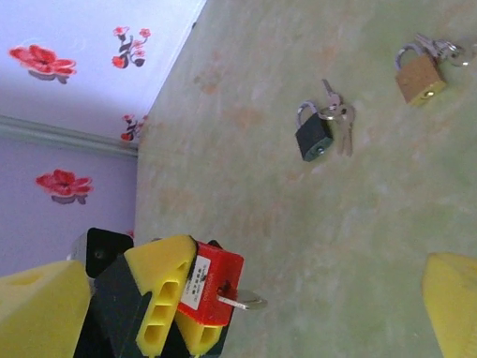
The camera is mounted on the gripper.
Can you tell me if the red padlock at column 217, row 268 is too wide for a gripper that opens to 1.1 centimetres? (Y/N)

Y

Destination is the red padlock at column 217, row 268. Moving the dark padlock at column 313, row 135 there: closer to the camera or farther from the camera?

Closer

Against the dark padlock at column 313, row 135, is the brass padlock at column 419, row 79 positioned right or left in this shot?

Right

If the dark padlock at column 313, row 135 stays put, which way does the red padlock at column 217, row 268 go to reach it, right or left?

Right

In this photo, would you say the dark padlock at column 313, row 135 is down or up from the red padlock at column 217, row 268?

Up

